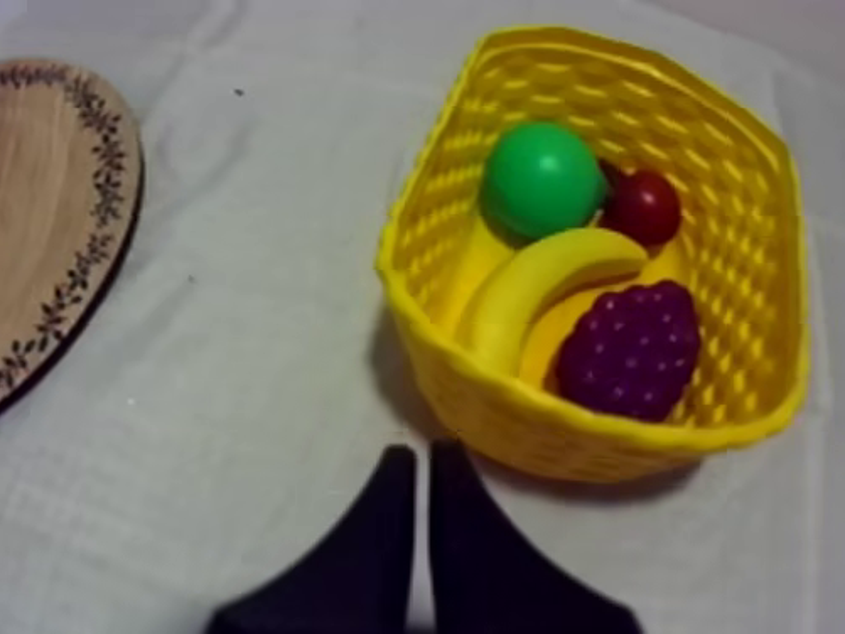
[request] With the gripper opened to 6 centimeters, will the small red fruit at (643, 204) fit between the fingers?
[reply] Yes.
[request] quick check: the yellow basket or the small red fruit at (643, 204) closer to cam?
[reply] The yellow basket.
[request] For this image, determine the depth of the green round fruit at (542, 179). Roughly is fine.
[reply] 34 centimeters.
